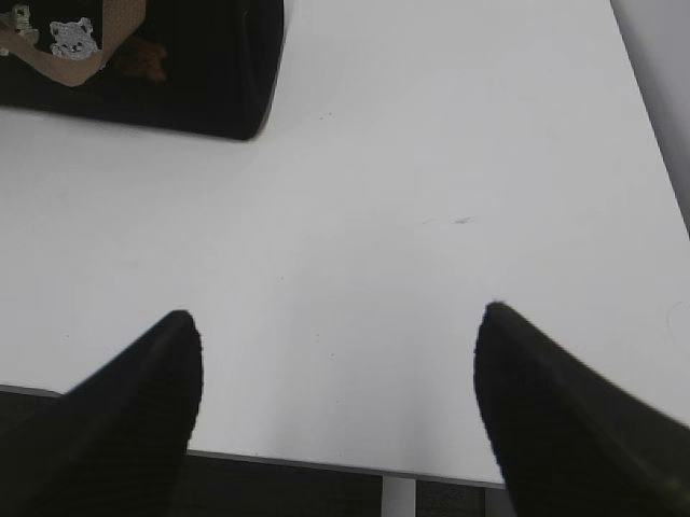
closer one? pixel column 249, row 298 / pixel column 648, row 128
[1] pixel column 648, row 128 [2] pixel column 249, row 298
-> 2
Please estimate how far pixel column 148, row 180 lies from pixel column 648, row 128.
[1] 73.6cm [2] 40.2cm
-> 2
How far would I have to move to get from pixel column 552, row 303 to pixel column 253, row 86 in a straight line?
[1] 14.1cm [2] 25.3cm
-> 2
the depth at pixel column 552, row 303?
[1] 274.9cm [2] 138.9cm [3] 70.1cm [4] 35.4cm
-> 4
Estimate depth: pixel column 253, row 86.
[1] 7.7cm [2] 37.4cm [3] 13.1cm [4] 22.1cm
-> 2
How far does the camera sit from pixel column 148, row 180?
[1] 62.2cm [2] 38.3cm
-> 2
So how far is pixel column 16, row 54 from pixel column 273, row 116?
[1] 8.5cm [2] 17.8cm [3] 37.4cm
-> 2
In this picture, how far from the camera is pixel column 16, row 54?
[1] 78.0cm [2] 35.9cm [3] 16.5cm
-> 2
